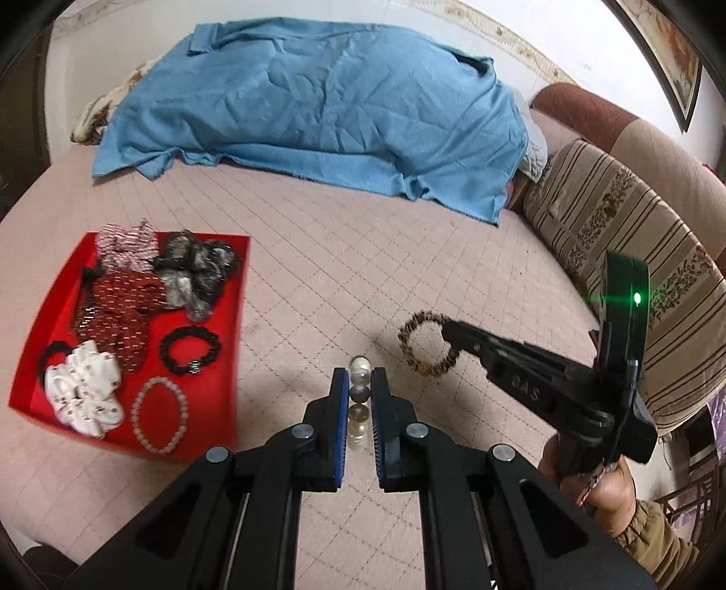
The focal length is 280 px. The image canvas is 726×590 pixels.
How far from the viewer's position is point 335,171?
50.4 centimetres

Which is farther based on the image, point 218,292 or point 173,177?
point 173,177

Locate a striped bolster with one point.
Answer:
(593, 204)

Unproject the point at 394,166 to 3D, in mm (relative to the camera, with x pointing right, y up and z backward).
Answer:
(76, 302, -556)

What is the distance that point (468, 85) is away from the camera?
0.464m

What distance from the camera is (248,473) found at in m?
0.064

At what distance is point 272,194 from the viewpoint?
417 mm

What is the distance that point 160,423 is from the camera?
16.5 cm

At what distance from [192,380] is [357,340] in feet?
0.544

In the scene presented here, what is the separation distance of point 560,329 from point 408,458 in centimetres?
48.4

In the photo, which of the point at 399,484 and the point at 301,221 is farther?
the point at 301,221

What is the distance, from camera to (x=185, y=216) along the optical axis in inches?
13.00

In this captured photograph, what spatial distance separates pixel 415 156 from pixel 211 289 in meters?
0.493

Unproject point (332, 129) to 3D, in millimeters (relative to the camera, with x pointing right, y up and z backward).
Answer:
(-54, 342, -467)

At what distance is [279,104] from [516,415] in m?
0.622

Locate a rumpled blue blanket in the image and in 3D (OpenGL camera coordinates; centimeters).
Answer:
[318, 114], at (-8.0, 36.3, -43.9)

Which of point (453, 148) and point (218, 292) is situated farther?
point (453, 148)

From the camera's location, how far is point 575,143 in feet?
1.657

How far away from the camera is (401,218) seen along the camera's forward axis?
47.4 centimetres
